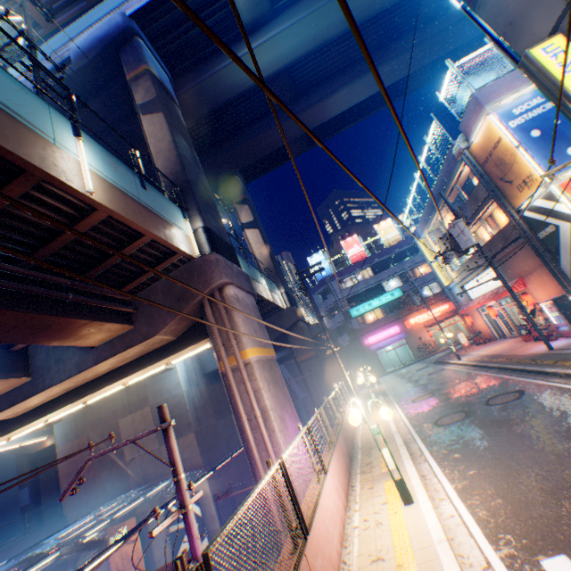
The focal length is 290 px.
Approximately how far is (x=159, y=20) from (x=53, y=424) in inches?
1210

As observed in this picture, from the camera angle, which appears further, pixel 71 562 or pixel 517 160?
pixel 71 562

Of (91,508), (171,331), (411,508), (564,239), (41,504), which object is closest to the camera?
(411,508)

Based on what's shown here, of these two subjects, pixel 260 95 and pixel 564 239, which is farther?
pixel 260 95

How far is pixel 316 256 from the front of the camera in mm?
46500

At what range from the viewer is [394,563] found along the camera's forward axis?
15.8 feet

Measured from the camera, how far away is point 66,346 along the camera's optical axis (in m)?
12.3

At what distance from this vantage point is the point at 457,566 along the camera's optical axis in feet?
13.9

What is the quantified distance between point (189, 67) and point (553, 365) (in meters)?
27.3

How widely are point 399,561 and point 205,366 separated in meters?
22.6

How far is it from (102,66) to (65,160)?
15.1 metres

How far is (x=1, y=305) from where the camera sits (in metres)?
7.45

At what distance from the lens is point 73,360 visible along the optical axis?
12.1m

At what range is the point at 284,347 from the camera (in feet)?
83.5

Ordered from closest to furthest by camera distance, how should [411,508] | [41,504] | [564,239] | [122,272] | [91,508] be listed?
[411,508] → [122,272] → [564,239] → [91,508] → [41,504]

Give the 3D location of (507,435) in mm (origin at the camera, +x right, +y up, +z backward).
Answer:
(6149, -4169, -7918)

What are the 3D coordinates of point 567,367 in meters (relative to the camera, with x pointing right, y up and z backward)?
(10.44, -3.02, -10.55)

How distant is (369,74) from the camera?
81.5 ft

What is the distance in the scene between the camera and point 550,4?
7.19m

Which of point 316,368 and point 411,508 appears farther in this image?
point 316,368

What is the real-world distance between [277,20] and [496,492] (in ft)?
87.4

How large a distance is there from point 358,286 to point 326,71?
26624 millimetres

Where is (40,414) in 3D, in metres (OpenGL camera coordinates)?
(-11.71, -6.17, -13.66)
